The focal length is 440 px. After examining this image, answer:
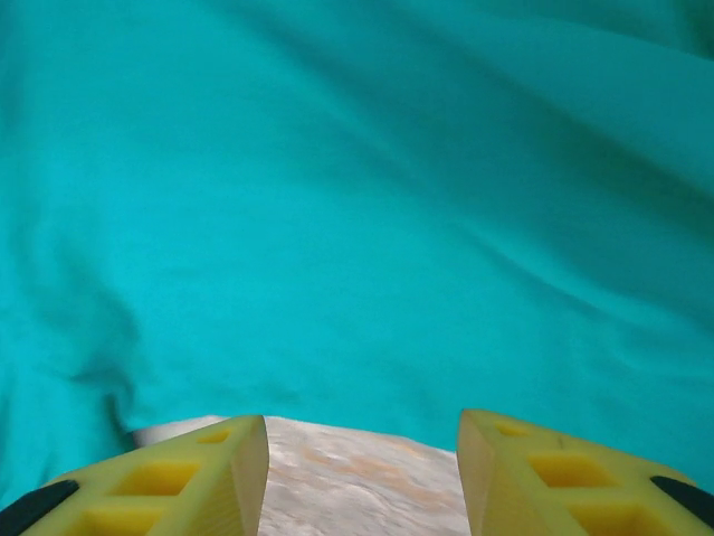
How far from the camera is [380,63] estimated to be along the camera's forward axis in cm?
16.3

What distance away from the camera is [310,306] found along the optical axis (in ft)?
0.638

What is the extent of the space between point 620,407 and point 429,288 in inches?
3.45

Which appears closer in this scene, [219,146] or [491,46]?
[491,46]

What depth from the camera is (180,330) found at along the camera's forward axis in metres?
0.218

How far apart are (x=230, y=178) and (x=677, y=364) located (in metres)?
0.193

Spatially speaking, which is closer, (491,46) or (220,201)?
(491,46)

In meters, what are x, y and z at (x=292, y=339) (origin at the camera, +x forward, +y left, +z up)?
(0.201, 0.030, -0.033)

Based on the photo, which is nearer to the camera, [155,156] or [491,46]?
[491,46]

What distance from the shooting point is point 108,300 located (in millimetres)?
226

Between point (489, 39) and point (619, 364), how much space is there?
0.426 ft

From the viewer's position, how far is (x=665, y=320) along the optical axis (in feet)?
0.530

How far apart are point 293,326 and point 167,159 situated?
0.095m

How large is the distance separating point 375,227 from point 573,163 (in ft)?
0.255

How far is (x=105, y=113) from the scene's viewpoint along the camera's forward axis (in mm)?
203

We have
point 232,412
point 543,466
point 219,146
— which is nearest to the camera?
point 543,466

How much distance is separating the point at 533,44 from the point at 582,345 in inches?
4.42

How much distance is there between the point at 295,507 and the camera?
9.14 inches

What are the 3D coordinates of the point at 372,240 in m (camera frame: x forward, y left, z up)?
(0.179, -0.006, 0.011)

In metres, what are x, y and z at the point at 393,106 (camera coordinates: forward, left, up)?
(0.165, -0.014, 0.061)

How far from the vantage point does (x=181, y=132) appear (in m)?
0.193

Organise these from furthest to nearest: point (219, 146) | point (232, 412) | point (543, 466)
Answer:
point (232, 412) → point (219, 146) → point (543, 466)

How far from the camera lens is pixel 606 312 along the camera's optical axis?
166mm
